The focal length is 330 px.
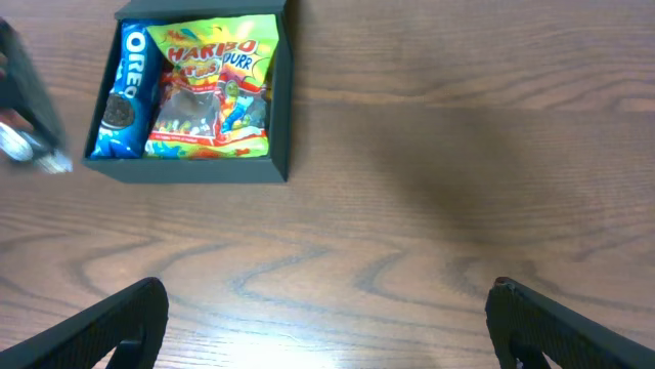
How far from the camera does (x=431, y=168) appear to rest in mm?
385

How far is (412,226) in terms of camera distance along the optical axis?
0.366 meters

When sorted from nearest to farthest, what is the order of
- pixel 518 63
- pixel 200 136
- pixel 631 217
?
pixel 200 136 → pixel 631 217 → pixel 518 63

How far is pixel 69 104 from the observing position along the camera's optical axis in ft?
1.466

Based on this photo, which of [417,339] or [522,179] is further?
[522,179]

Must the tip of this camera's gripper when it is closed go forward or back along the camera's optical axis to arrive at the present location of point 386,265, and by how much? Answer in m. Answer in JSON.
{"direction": "forward", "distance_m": 0.261}

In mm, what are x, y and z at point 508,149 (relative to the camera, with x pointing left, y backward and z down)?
(-214, -385, -39)

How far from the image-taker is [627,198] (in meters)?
0.359

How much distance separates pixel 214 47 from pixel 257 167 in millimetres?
140

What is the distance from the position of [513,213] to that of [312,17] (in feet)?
1.179

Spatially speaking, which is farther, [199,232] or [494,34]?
[494,34]

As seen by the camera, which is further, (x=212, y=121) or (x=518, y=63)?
(x=518, y=63)

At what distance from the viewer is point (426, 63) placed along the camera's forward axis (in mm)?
427

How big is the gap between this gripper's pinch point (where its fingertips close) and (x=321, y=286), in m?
0.270

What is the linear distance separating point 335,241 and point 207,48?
0.251 m

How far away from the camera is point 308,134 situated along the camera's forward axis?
408mm

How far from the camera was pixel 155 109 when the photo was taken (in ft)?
1.213

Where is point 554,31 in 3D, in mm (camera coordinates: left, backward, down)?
(-299, -427, -197)

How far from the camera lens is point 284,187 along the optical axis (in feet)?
1.280

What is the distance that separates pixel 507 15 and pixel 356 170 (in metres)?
0.298

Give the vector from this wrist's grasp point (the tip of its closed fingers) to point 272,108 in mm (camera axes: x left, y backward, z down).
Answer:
(52, -242, -111)

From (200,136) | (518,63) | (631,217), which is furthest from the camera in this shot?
(518,63)

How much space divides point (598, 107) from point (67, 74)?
0.695 metres

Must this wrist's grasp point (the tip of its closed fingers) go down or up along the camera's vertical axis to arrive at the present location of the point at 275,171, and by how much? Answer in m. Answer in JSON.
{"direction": "up", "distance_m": 0.047}

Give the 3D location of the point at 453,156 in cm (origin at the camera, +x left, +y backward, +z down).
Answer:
(-15.1, -38.7, -3.1)

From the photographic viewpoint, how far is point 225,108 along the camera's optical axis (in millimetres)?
338

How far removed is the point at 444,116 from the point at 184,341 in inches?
15.28
